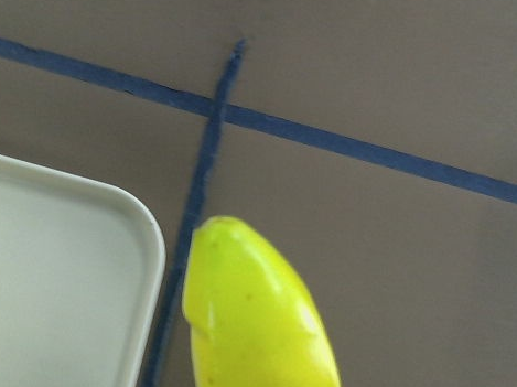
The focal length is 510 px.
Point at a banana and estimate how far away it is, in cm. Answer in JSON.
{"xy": [267, 376], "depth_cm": 15.3}
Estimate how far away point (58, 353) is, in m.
0.26
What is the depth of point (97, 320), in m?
0.26
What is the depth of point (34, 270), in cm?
26.0
